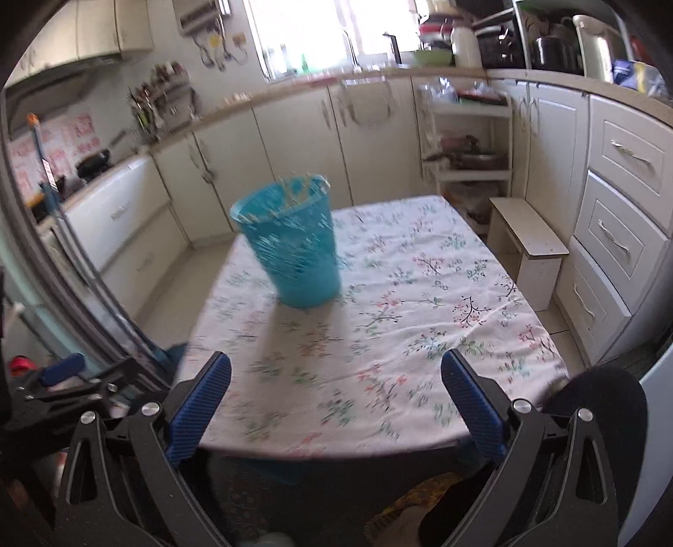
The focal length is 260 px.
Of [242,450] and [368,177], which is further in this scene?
[368,177]

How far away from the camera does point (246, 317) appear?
0.38m

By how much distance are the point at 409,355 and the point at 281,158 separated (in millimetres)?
1161

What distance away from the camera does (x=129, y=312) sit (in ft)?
3.30

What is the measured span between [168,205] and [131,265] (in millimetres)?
475

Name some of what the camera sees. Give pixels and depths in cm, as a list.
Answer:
- bin [292,242]: 29.5 cm

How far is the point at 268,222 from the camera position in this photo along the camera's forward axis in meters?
0.27

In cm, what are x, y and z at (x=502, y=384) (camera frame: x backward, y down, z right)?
(-21.1, 10.5, 17.0)

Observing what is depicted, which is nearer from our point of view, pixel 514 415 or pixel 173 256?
pixel 514 415

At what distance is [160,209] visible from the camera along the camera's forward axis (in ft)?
4.06

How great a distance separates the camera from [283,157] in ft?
3.75

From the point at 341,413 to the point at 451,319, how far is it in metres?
0.17

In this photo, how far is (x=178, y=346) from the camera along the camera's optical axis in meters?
0.93

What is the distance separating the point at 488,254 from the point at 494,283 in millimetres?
69

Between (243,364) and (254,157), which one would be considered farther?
(254,157)

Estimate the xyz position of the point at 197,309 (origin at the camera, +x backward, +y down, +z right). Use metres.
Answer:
(-1.109, 0.134, -0.670)

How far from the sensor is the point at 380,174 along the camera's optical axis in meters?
1.16

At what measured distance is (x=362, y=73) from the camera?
82.8 centimetres
